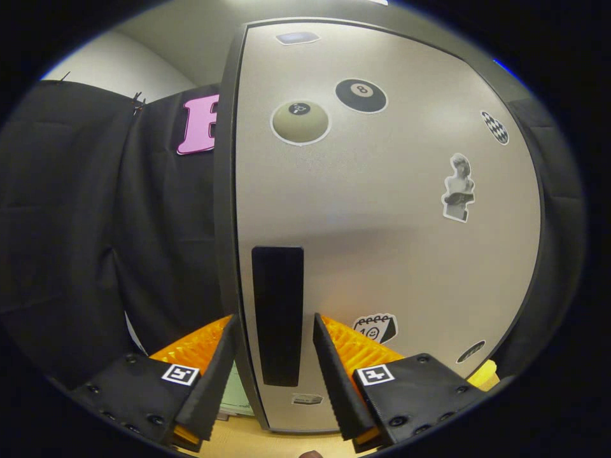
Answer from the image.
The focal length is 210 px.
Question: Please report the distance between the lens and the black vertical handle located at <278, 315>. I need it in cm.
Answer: 13.4

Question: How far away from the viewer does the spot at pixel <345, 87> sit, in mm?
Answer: 131

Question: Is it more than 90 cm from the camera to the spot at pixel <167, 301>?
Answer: no

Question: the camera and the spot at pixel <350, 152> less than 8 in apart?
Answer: yes

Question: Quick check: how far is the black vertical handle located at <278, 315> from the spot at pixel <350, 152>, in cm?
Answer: 13.8

